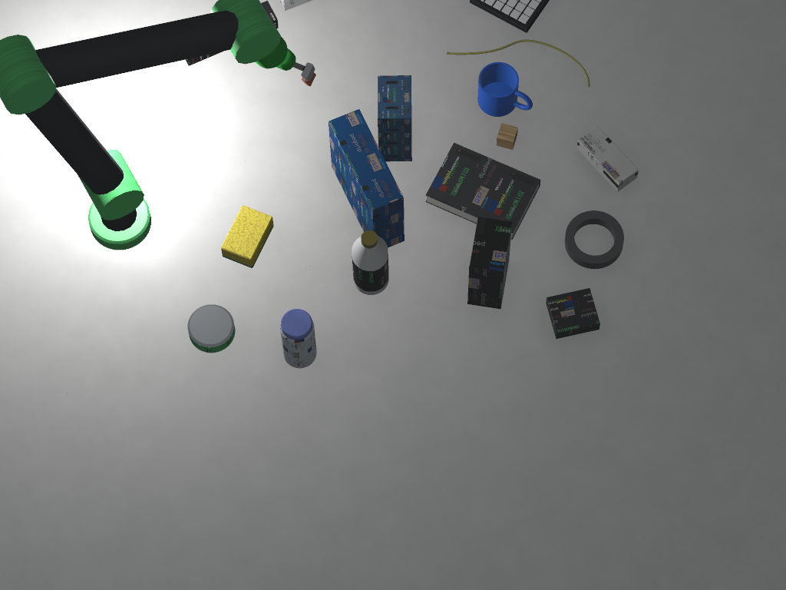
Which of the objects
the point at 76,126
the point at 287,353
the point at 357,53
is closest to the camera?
the point at 76,126

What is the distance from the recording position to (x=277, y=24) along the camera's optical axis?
4695mm

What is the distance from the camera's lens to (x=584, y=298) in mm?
4439

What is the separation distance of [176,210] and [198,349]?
28.8 centimetres

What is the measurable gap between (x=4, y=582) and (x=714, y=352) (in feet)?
4.406

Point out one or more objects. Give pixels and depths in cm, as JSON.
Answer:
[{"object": "jar", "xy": [298, 338], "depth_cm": 429.1}, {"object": "can", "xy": [211, 328], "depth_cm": 441.4}]

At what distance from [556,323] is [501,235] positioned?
0.676ft

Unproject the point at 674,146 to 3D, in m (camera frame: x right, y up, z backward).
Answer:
(0.534, 0.282, -4.595)

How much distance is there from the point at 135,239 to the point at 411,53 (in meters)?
0.656

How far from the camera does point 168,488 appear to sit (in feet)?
14.197

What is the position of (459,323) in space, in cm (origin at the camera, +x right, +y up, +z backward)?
(12.2, -5.3, -445.1)

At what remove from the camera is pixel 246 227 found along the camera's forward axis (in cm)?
449.2

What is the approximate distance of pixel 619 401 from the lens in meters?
4.386

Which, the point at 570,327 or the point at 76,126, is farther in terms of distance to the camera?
the point at 570,327

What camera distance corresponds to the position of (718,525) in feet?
14.072

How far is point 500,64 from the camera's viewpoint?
4588 mm

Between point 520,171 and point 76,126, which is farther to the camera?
point 520,171

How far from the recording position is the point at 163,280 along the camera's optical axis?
4.492 meters
